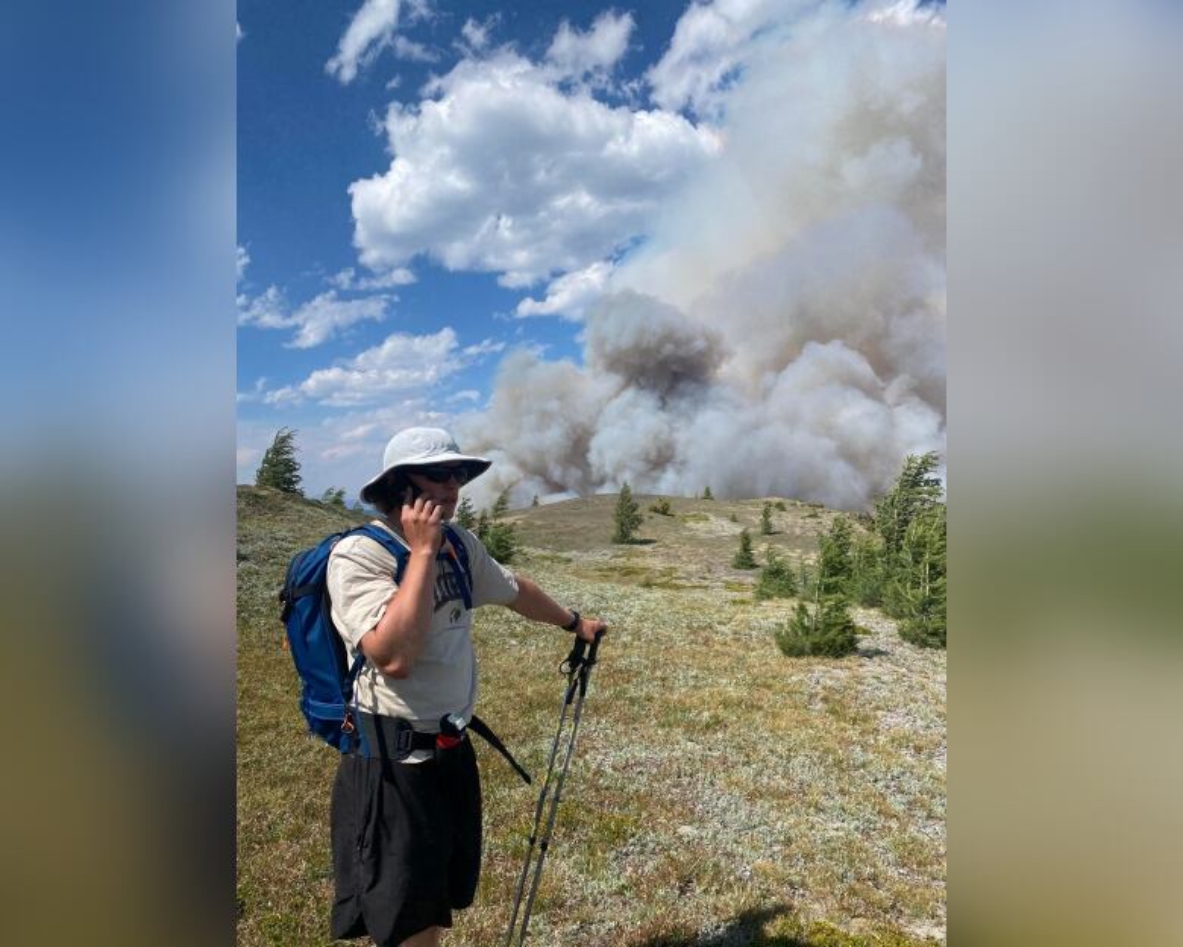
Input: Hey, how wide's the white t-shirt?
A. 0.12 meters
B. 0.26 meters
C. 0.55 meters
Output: C
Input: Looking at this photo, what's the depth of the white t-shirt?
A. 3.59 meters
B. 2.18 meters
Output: B
